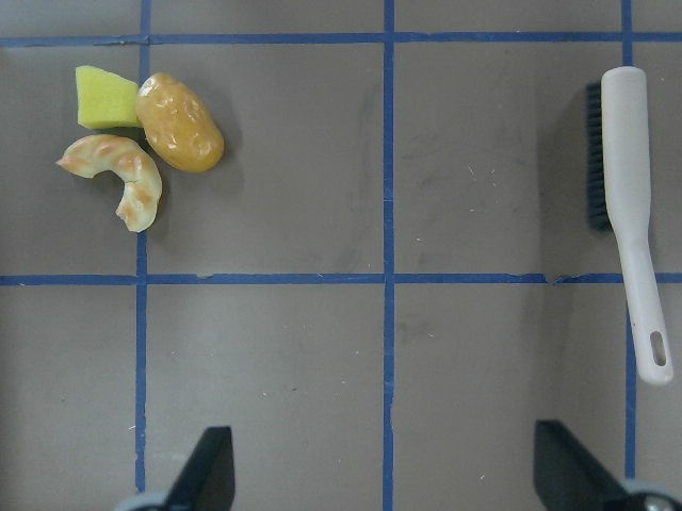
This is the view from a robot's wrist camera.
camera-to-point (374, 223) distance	484 mm
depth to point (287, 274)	485 mm
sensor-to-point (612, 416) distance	480 mm
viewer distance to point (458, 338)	482 mm
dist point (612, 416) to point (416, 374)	195 mm
